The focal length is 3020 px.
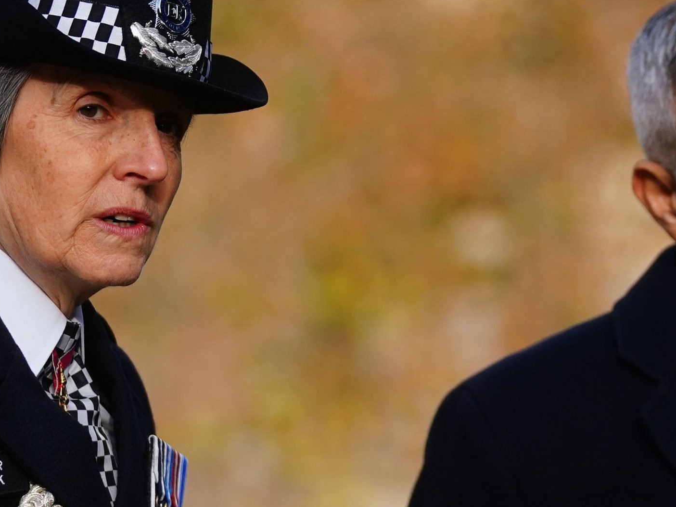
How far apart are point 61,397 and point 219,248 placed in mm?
13339

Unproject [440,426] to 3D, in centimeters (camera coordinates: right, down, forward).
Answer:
(21, 35, 609)

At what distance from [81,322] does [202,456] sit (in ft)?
43.7

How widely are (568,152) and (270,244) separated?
75.5 inches

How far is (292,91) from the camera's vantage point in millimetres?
18711

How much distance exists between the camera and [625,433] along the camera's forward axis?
5.93 meters

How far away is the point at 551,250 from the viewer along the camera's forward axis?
60.6ft

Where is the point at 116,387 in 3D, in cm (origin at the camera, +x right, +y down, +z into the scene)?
(-39, 24, 530)

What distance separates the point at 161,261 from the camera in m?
18.2

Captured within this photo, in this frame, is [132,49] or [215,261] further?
[215,261]

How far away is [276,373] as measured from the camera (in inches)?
737

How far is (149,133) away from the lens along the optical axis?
493 cm

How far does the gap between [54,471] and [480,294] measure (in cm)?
1418

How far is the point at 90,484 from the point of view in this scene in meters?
4.76

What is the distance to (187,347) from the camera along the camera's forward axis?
18269mm

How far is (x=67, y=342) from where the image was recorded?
5.10 m

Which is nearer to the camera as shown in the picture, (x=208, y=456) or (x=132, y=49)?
(x=132, y=49)

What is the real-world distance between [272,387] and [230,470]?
23.3 inches

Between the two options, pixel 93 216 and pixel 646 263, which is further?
pixel 646 263

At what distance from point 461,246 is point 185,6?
1374 cm

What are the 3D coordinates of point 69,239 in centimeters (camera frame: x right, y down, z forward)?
(-42, -2, 478)
